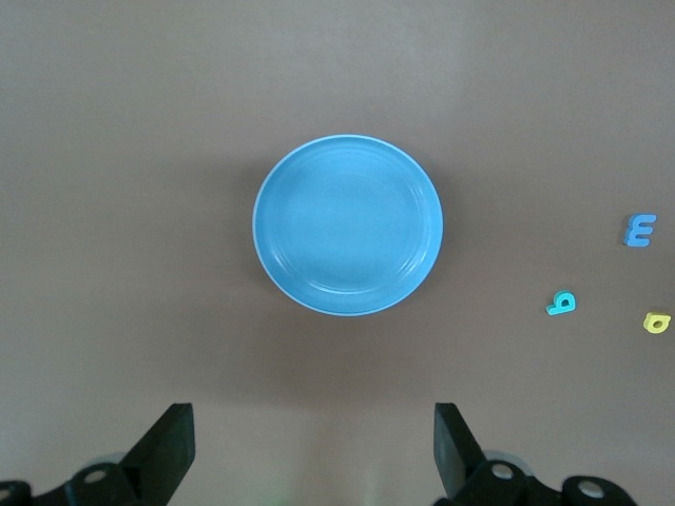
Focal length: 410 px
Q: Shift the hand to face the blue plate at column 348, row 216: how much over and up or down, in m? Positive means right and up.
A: 0.018, 0.082
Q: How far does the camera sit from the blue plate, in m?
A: 0.440
